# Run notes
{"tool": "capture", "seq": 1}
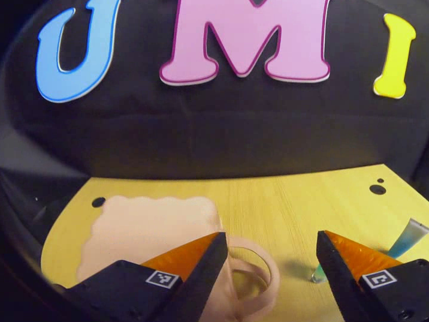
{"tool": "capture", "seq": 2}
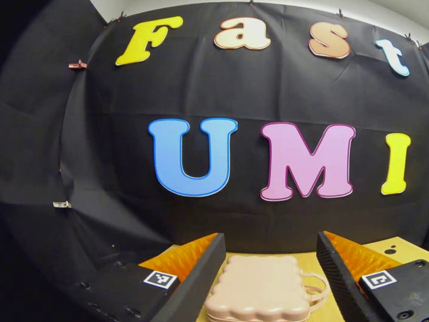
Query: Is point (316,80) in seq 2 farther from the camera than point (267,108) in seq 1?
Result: yes
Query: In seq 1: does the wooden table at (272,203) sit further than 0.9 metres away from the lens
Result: no
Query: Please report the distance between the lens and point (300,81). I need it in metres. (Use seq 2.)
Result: 0.613 metres
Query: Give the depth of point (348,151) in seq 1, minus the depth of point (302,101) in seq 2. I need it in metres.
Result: -0.141 metres
